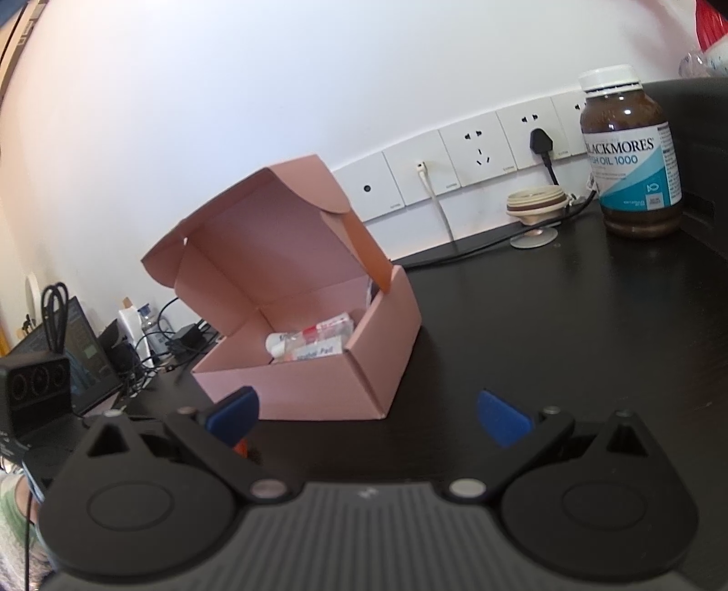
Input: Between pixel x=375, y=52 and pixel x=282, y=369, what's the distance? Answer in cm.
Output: 43.7
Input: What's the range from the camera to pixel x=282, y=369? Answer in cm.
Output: 21.3
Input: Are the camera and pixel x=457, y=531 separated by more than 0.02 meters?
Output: Yes
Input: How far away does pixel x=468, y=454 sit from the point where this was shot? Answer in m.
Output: 0.156
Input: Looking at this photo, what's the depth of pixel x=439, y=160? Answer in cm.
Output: 42.4
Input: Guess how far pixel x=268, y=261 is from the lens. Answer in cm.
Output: 29.1
